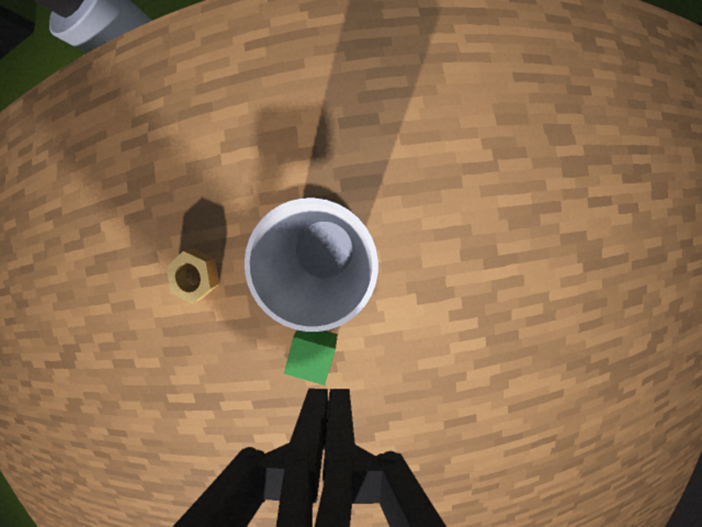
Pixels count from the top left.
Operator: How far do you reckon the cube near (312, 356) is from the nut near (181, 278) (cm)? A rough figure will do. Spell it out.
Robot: Thirteen centimetres
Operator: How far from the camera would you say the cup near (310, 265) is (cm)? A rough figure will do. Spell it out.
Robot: Twenty-seven centimetres
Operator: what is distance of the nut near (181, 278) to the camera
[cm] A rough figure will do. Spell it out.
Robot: Twenty-seven centimetres
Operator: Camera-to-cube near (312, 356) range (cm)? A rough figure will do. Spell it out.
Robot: Twenty-five centimetres
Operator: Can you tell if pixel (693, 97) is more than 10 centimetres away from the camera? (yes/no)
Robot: Yes
